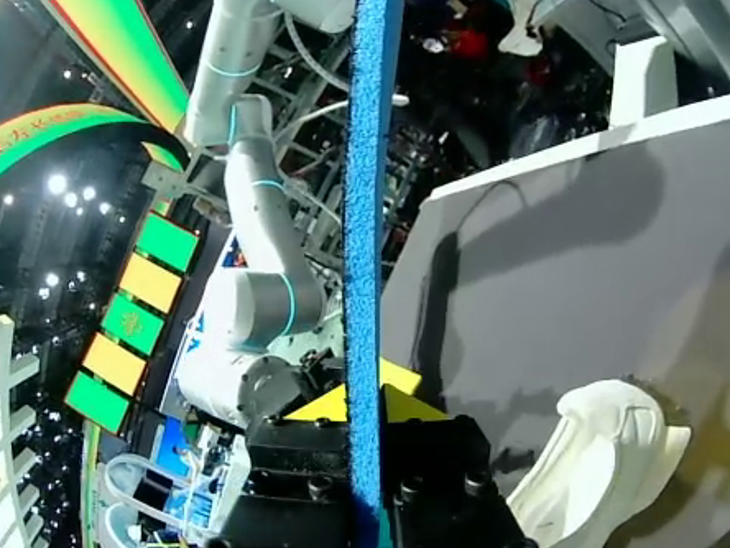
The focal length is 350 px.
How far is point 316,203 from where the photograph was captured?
2.267 m

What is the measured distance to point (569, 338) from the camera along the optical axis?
1.099ft

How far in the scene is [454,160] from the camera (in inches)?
101.15

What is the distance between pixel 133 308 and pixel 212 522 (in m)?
3.932

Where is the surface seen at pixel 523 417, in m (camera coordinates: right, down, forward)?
(0.179, 0.166, 0.346)

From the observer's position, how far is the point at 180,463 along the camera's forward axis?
15.515 ft

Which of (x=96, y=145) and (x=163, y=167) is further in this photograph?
(x=163, y=167)

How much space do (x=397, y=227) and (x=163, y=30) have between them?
4.974m

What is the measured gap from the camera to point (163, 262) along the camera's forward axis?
18.456 feet

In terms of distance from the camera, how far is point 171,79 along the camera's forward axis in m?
4.271

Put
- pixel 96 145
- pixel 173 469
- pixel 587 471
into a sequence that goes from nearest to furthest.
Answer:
pixel 587 471 < pixel 96 145 < pixel 173 469

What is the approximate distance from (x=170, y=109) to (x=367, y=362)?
6.319m

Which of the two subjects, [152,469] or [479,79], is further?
[152,469]

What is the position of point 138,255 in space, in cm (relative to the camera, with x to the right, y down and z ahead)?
(-420.5, -28.7, 548.4)

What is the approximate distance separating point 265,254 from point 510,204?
1.376ft

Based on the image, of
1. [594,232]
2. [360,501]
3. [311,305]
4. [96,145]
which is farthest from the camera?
[96,145]

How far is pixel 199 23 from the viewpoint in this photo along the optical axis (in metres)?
4.325

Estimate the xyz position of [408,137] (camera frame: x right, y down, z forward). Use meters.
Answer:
(0.319, -1.020, 2.454)

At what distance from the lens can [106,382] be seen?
4.858 m

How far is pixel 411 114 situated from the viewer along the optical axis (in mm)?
2438

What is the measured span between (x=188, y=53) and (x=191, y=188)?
4574 millimetres

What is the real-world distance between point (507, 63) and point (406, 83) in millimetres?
1020
